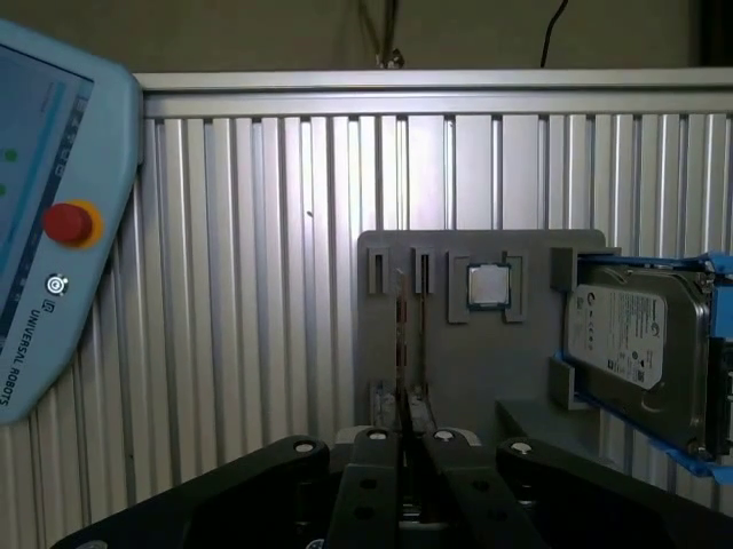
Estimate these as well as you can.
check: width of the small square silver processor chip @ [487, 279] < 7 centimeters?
Yes.

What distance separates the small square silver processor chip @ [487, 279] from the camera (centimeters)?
Its depth is about 36.1 centimeters.

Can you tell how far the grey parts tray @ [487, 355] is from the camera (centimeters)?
Somewhere near 37.7 centimeters.

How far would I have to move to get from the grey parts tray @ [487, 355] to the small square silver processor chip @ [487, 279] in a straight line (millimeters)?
approx 65 millimeters

